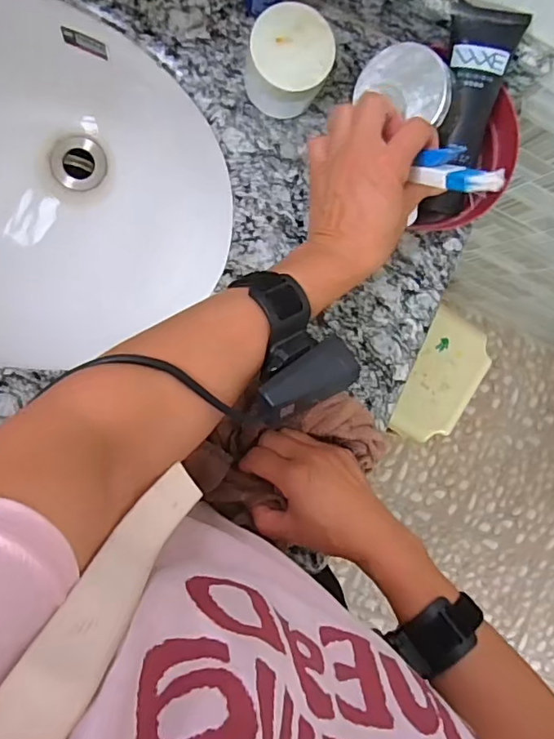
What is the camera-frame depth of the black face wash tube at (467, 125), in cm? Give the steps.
Opposite edges: (491, 7), (451, 218)
Actual size across the view ~ 18.0 cm
Size in the image = sqrt((491 - 451)**2 + (218 - 7)**2) = 215 px
Focal length ~ 520 px
Distance = focal length * actual size / size in the image = 520 * 18.0 / 215 = 43.5 cm
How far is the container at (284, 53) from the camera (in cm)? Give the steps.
Opposite edges: (288, 1), (288, 119)
Actual size across the view ~ 9.7 cm
Size in the image = 119 - 1 = 118 px
Distance = focal length * actual size / size in the image = 520 * 9.7 / 118 = 42.7 cm
